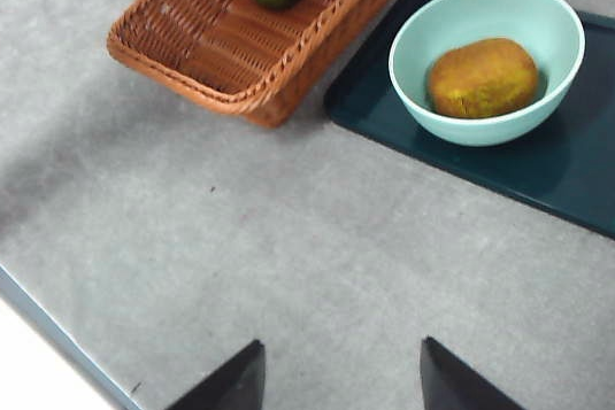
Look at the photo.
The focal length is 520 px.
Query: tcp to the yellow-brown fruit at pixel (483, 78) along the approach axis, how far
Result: 0.244 m
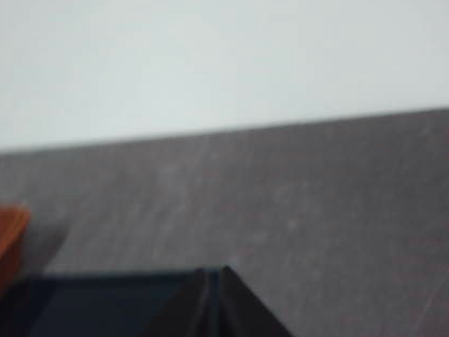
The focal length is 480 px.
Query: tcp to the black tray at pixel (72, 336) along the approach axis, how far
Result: 0.286 m
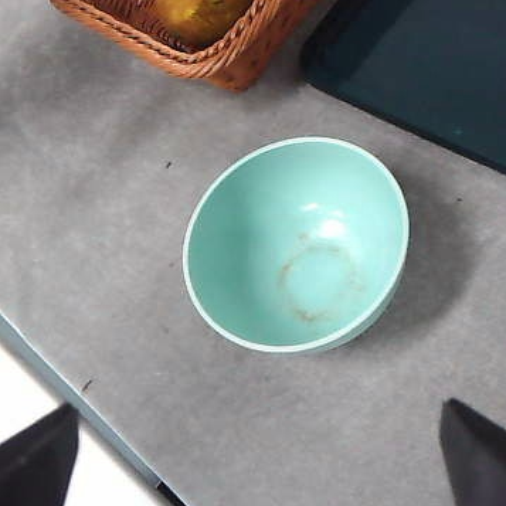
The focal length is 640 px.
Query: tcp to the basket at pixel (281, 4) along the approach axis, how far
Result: 0.311 m
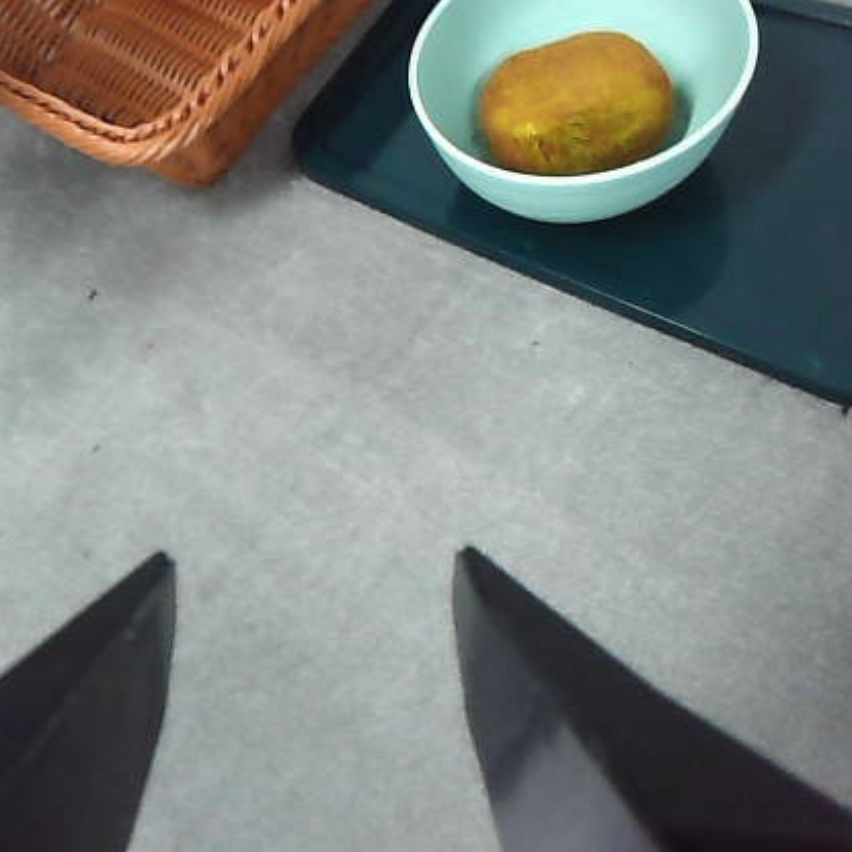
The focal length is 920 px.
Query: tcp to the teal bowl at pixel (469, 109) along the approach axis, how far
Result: 0.280 m
